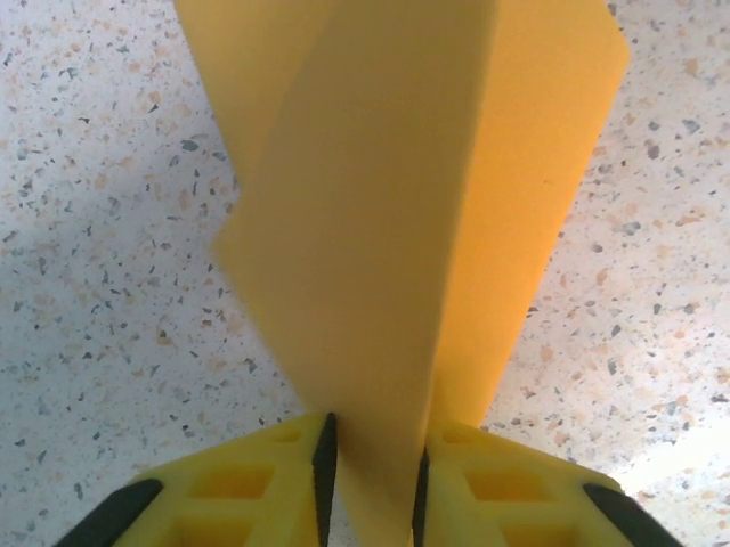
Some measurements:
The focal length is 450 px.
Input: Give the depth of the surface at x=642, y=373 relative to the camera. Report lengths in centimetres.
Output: about 9.8 cm
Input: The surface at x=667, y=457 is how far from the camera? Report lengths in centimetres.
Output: about 9.6 cm
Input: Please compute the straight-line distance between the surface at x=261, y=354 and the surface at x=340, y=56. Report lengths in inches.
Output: about 3.1 in
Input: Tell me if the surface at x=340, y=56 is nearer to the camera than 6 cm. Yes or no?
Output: no
